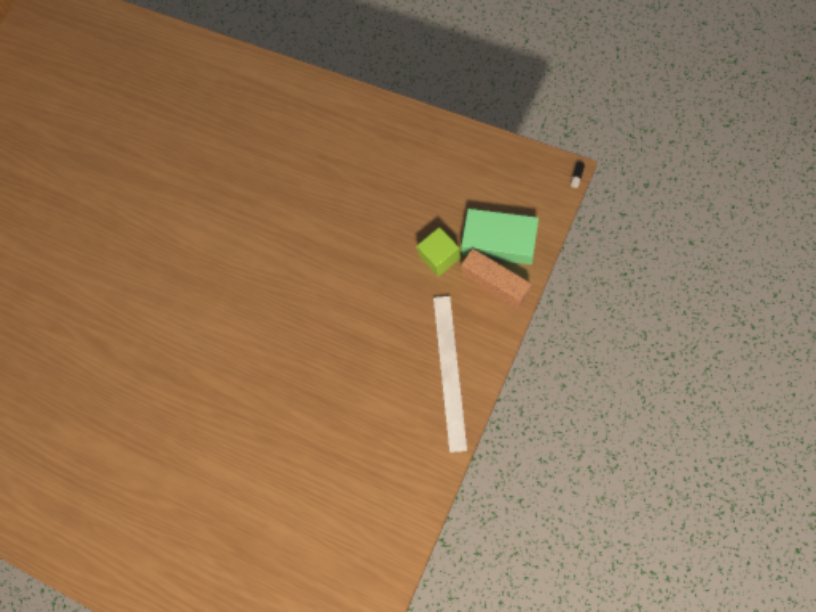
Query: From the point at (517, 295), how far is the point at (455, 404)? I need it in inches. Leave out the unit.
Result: 7.4
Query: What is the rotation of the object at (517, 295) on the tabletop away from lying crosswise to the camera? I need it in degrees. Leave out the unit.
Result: 35
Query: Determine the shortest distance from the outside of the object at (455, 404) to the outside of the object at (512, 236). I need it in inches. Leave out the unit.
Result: 2.9
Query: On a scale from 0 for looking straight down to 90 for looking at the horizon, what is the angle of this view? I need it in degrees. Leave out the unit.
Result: 19
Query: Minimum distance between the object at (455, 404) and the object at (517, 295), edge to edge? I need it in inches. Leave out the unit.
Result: 1.7
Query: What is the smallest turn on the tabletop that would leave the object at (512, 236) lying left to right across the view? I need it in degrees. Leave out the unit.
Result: 11
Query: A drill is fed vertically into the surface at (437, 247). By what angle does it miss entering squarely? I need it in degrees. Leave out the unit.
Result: 0
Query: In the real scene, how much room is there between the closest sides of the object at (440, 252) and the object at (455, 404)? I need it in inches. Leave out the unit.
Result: 1.5
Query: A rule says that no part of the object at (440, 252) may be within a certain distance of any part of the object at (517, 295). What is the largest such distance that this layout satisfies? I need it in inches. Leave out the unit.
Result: 0.7
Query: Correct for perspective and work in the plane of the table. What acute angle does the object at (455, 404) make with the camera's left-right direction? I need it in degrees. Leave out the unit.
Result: 85
